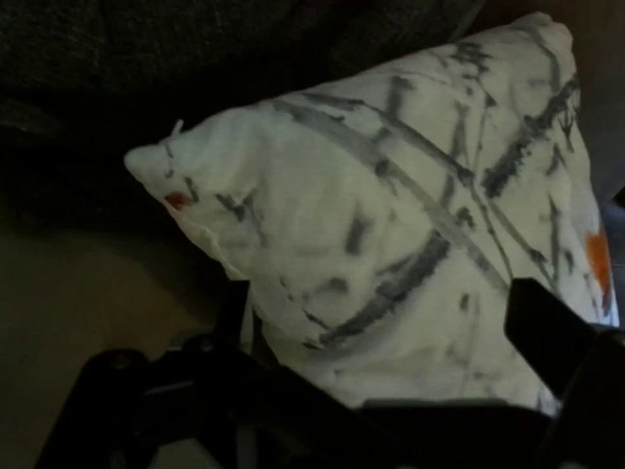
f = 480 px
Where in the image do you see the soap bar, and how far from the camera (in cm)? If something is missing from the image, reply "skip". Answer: skip
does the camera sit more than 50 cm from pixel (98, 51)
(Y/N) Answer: N
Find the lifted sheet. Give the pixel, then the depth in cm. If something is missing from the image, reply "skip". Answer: skip
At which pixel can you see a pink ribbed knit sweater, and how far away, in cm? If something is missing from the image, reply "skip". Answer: skip
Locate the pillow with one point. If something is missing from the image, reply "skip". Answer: (380, 228)
